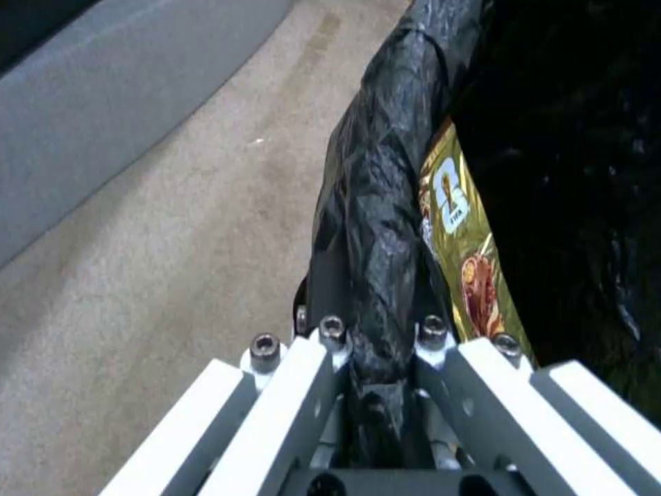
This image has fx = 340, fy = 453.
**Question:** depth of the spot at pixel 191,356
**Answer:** 43.9 centimetres

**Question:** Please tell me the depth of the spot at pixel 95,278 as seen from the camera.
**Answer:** 46.1 centimetres

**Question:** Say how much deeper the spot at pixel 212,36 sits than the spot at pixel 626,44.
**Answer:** 42.0 centimetres

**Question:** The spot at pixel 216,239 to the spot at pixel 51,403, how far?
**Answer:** 24.8 centimetres

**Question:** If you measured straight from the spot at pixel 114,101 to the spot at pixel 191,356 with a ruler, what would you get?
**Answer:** 29.2 centimetres

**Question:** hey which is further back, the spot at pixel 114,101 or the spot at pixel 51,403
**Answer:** the spot at pixel 114,101

